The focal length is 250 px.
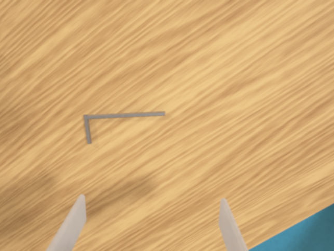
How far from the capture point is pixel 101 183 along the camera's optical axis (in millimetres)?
244

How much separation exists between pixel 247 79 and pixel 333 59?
7.4 cm

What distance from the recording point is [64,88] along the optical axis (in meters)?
0.219

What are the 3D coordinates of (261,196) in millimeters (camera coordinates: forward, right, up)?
(248, 94, -70)

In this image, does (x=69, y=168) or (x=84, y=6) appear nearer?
(x=84, y=6)

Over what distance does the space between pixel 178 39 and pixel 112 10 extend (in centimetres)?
5.9

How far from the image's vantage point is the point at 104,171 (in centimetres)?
24.1

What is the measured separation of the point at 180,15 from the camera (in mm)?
204

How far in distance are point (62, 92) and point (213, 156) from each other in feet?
0.495

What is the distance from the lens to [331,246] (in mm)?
1152

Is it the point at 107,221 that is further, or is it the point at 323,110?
the point at 107,221

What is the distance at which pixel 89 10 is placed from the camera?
203 millimetres

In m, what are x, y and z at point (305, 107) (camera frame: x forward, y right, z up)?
(0.225, 0.125, 0.016)

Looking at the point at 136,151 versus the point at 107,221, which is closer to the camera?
the point at 136,151

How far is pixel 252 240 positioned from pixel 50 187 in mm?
215

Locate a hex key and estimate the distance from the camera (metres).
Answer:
(115,116), 0.222 metres

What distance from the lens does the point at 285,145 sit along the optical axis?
0.234m

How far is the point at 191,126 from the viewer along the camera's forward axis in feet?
0.751
